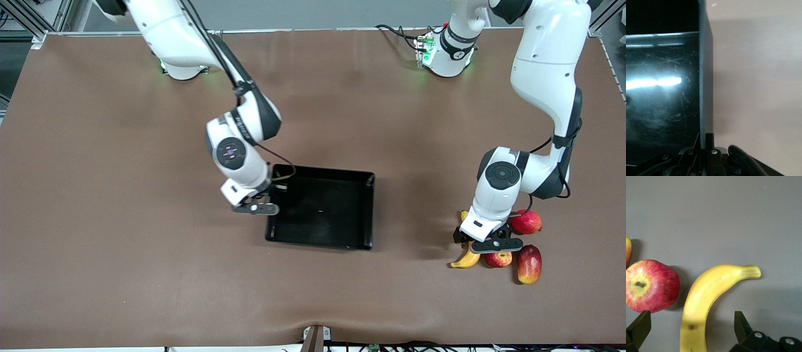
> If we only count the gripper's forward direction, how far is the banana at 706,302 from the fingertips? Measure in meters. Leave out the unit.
0.012
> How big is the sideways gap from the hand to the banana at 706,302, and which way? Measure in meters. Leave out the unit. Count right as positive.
0.016
